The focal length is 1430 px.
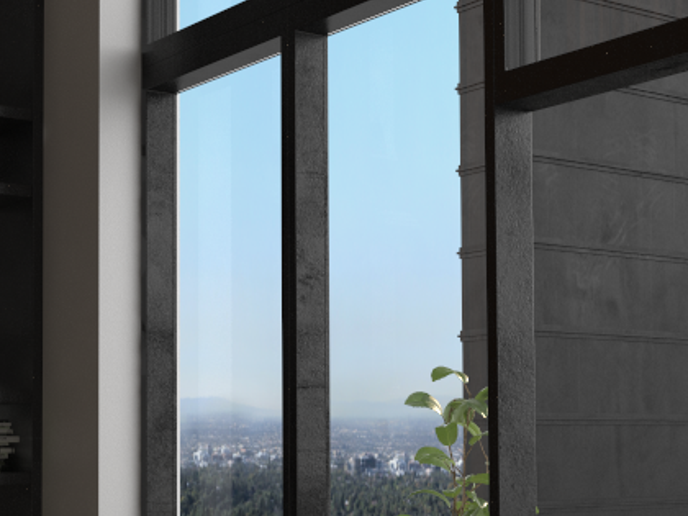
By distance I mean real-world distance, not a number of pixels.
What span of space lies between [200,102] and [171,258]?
1.77 ft

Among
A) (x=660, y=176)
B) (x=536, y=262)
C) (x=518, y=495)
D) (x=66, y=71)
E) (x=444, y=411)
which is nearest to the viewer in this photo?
(x=518, y=495)

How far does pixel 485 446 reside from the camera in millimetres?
3683

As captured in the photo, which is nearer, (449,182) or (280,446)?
(449,182)

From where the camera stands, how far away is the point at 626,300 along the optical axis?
7.33 m

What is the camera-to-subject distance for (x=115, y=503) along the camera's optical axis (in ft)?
15.5

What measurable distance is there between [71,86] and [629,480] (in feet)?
12.0

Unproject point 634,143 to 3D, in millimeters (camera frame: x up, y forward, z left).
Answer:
(570, 7478, -1462)

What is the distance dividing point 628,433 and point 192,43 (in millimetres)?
3521

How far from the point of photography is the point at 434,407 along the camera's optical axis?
12.6 feet

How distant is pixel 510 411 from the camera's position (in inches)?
139

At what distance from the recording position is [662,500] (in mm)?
7339

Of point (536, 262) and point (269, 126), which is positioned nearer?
point (269, 126)

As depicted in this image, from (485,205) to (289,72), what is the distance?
3.15 feet

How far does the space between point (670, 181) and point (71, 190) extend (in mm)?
3716

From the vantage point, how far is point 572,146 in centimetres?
719

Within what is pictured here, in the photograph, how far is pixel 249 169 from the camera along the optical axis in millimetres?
4611

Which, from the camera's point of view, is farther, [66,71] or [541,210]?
[541,210]

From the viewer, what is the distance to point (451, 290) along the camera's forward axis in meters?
3.83

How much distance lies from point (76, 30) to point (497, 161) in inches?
80.1

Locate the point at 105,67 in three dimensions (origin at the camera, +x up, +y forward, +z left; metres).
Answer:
(0.65, 4.90, 0.81)

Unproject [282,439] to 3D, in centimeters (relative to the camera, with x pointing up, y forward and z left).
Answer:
(-54, 419, 18)

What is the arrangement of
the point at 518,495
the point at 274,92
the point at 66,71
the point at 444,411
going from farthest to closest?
the point at 66,71 > the point at 274,92 > the point at 444,411 > the point at 518,495
